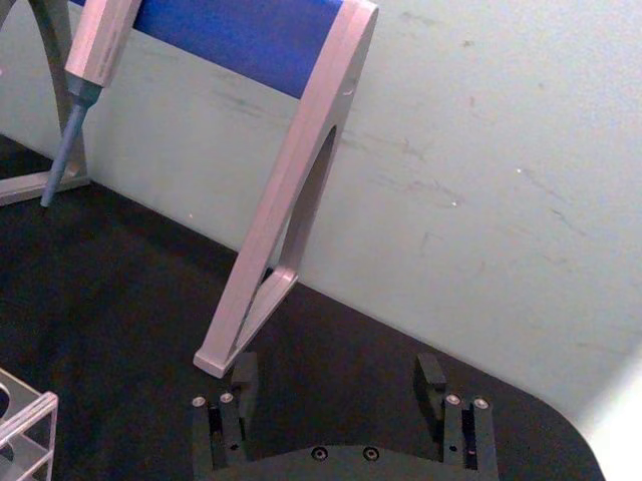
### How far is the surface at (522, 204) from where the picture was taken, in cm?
approximately 36.8 cm

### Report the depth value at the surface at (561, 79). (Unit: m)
approximately 0.327 m

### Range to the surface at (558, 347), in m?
approximately 0.403 m

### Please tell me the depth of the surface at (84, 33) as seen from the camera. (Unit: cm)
approximately 25.6 cm

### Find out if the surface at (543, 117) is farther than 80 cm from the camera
no

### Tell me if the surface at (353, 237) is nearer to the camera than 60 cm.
yes

